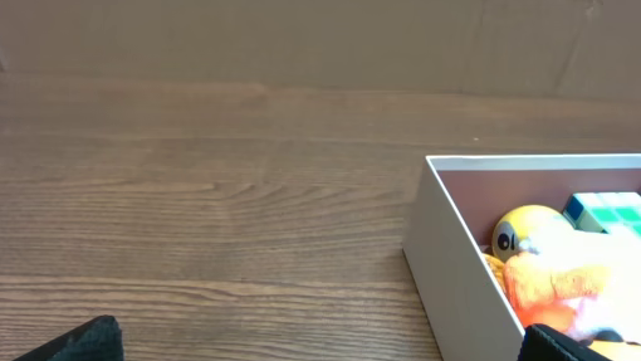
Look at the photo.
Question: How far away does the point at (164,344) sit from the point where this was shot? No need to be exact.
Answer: ~26 centimeters

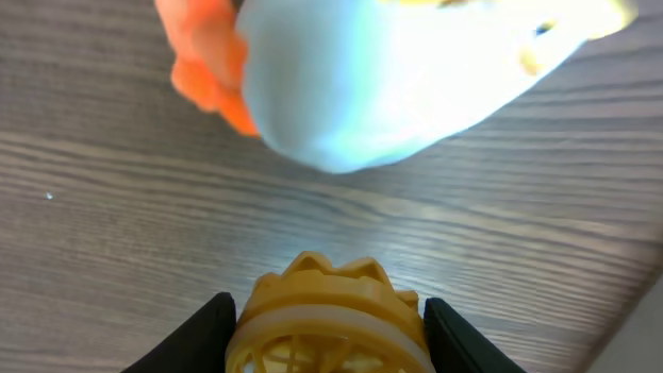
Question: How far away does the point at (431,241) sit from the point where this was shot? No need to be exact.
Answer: ~19 centimeters

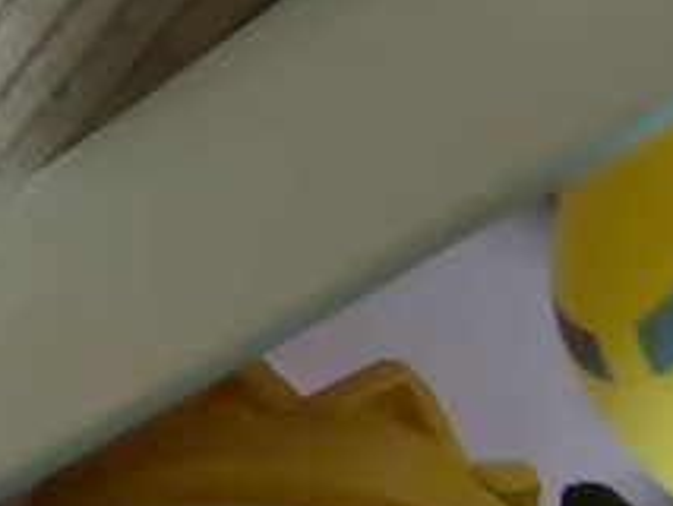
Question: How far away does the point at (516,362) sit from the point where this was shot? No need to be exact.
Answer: ~16 centimeters

